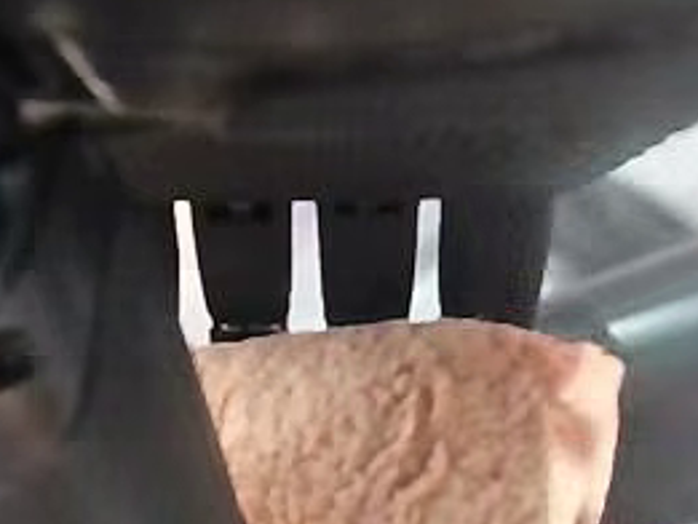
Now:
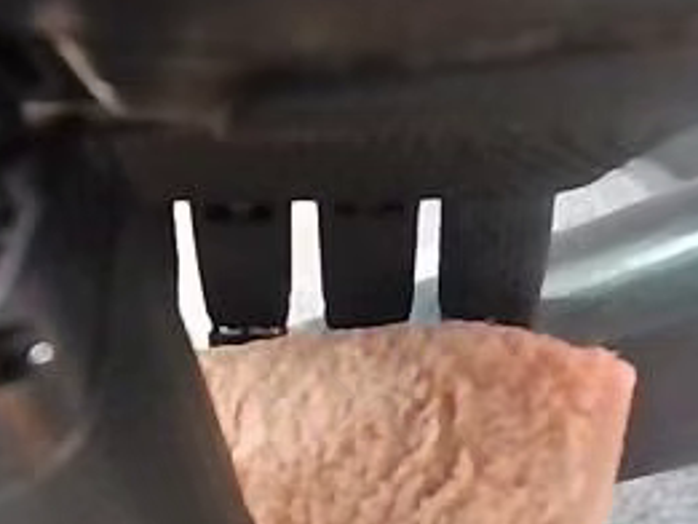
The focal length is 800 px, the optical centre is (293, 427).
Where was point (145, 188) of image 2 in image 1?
on the gripper
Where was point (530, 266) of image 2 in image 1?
on the gripper
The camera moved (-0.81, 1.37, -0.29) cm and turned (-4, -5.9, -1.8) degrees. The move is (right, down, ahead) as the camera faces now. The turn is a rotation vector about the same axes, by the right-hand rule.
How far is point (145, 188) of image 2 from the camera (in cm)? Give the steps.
Match in image 1: it moves with the camera, so can't triangulate
Estimated depth ~ 6.7 cm
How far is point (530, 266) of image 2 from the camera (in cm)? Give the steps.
Match in image 1: it moves with the camera, so can't triangulate
Estimated depth ~ 10.6 cm
